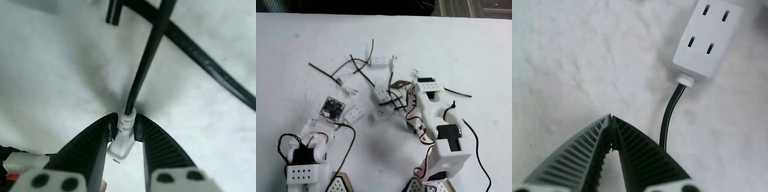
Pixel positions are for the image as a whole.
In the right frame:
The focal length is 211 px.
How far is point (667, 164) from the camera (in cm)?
8.9
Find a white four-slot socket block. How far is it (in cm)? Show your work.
Position in the image: (707, 36)
Opposite edges: (689, 75), (723, 1)
Span in pixels = sqrt((723 - 689)^2 + (75 - 1)^2) = 81 px
Real span: about 4.5 cm
Distance = focal length * real span / span in pixels = 211 * 4.5 / 81 = 11.7 cm
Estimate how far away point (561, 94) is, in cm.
16.1
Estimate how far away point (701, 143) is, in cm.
13.1
